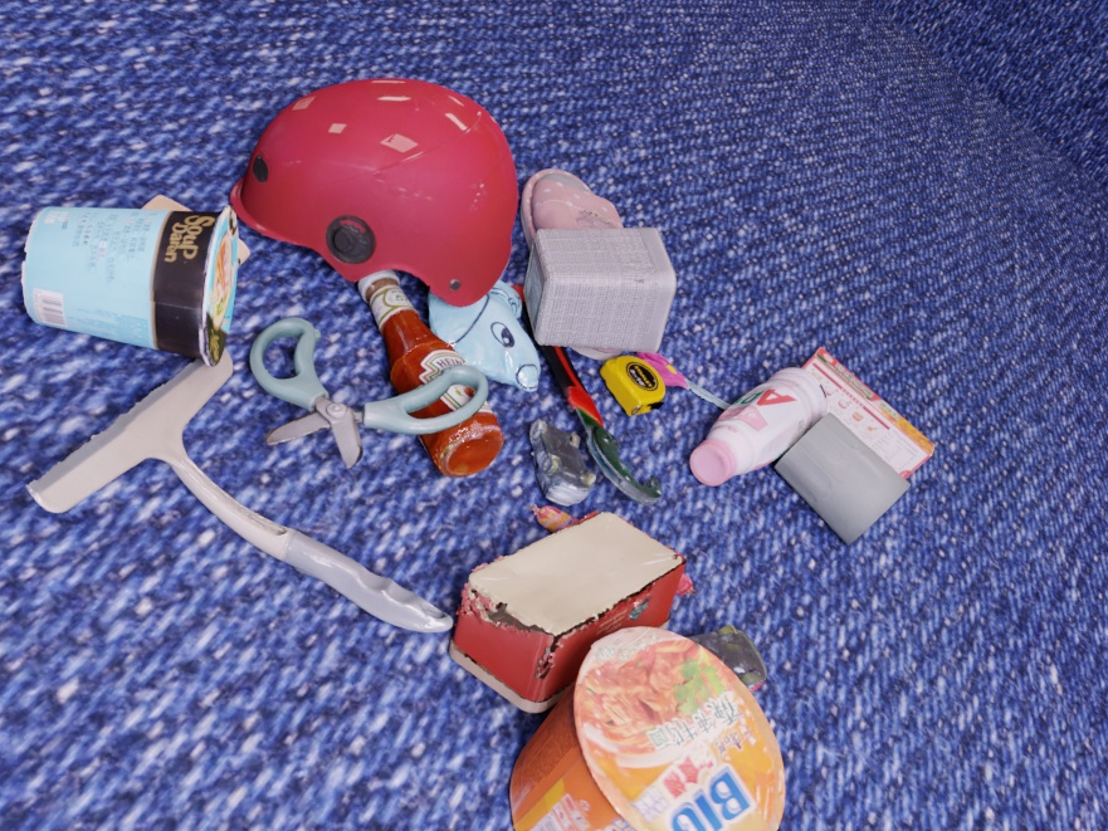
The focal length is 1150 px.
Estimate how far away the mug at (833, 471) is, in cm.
113.0
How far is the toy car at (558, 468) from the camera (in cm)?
94.1
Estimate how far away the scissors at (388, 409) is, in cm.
83.5
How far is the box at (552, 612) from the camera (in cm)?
80.0
